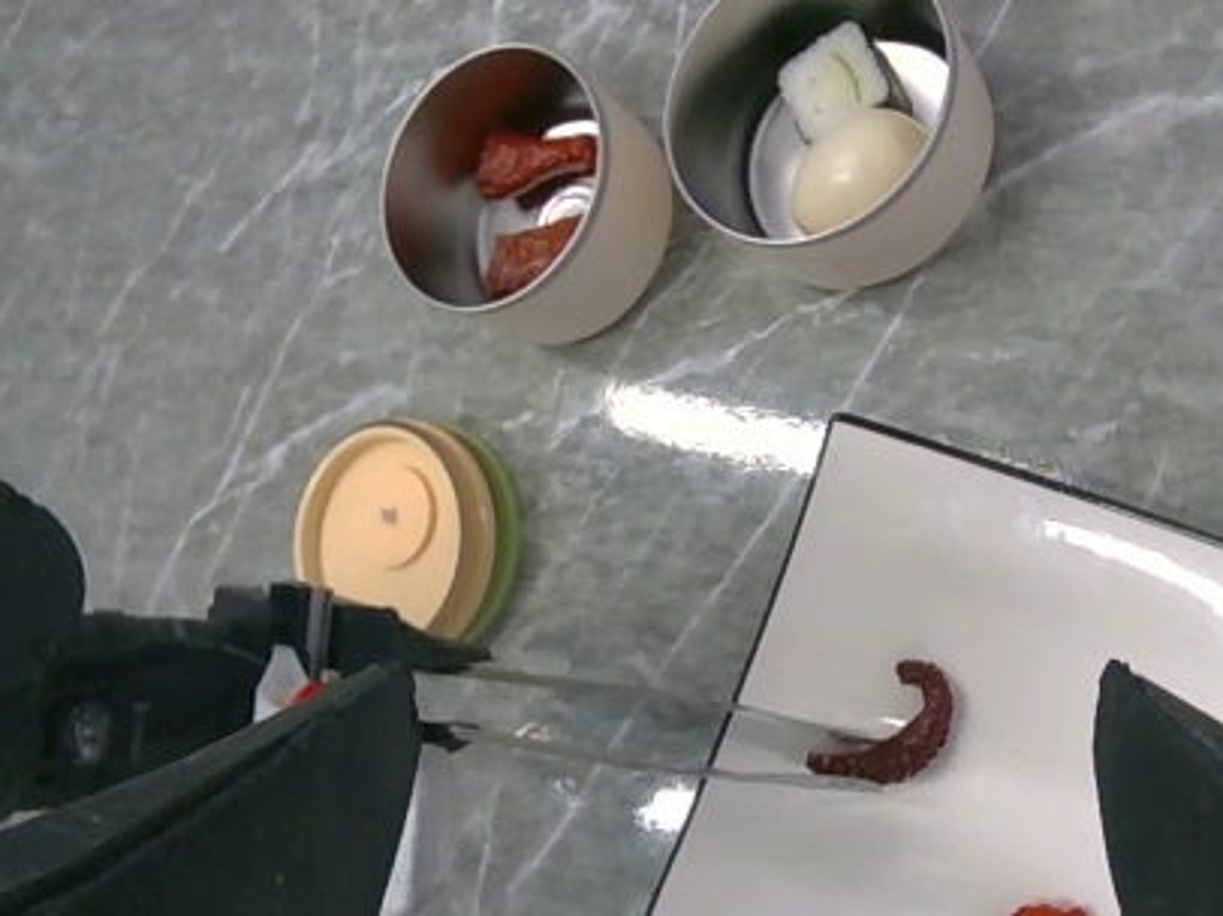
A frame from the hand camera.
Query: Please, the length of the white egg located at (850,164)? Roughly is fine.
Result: It's about 56 millimetres long.
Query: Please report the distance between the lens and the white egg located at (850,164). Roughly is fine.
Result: It's about 444 millimetres away.
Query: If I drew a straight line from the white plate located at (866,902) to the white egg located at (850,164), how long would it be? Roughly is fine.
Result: 276 millimetres or so.
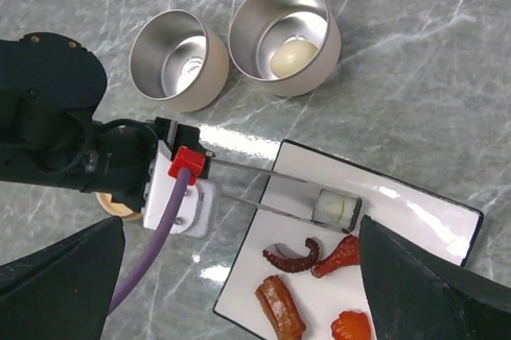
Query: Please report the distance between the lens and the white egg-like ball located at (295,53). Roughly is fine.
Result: It's about 449 millimetres away.
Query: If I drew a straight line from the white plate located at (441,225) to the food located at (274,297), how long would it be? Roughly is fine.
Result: 184 millimetres or so.
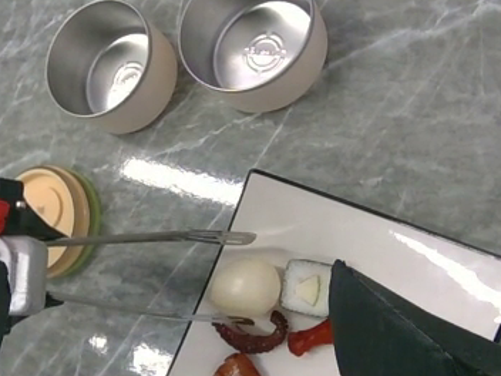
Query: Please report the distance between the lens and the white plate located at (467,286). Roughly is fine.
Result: It's about 391 millimetres away.
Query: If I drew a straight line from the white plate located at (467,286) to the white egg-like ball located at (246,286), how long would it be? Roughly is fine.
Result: 156 millimetres or so.
